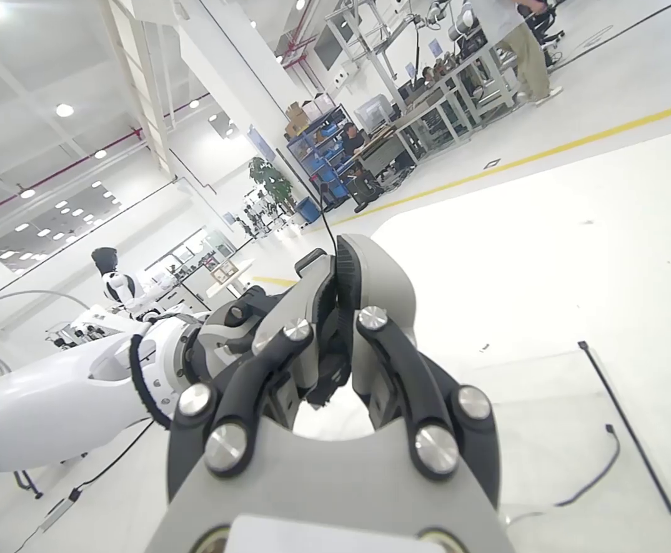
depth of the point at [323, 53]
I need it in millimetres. 5576 mm
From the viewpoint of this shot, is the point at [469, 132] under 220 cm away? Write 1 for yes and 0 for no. 0
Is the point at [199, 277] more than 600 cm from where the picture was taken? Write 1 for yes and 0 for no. 0
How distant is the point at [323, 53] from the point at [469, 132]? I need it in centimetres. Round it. 414 cm
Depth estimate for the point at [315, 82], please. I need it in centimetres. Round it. 584 cm
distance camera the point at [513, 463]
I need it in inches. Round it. 8 in
